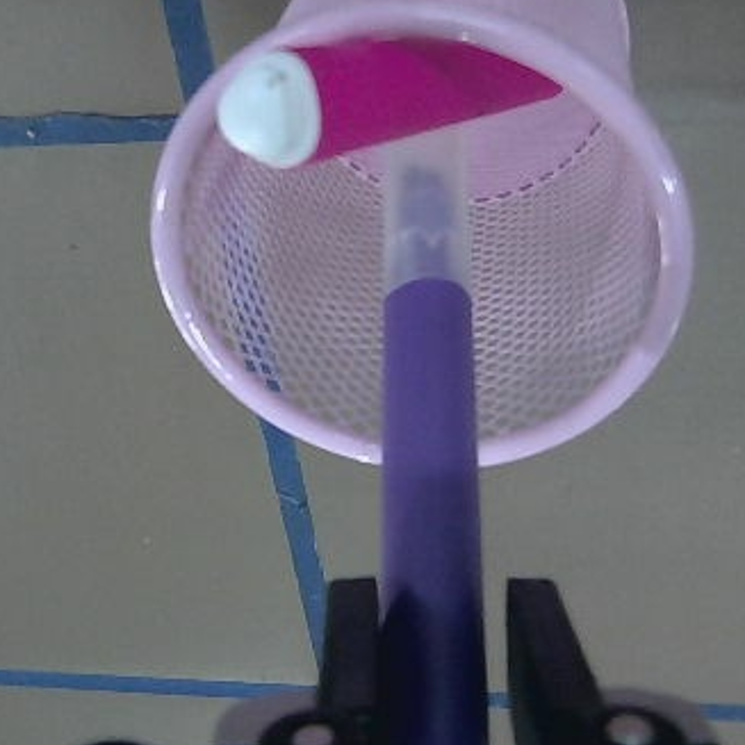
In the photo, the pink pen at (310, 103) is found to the left of the gripper.
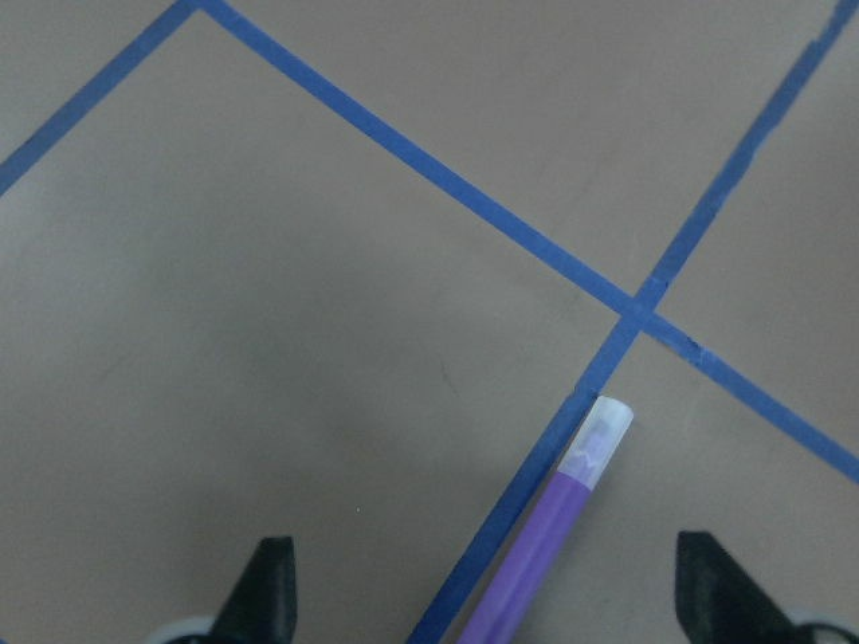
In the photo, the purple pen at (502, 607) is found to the right of the gripper.
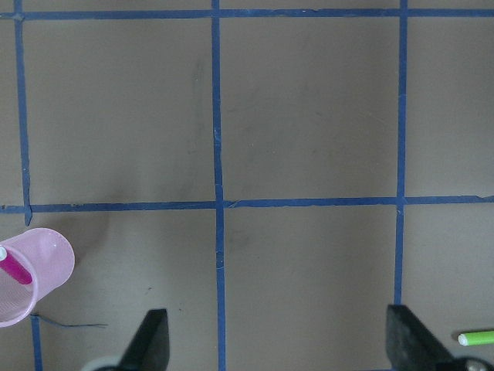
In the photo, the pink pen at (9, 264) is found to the left of the gripper.
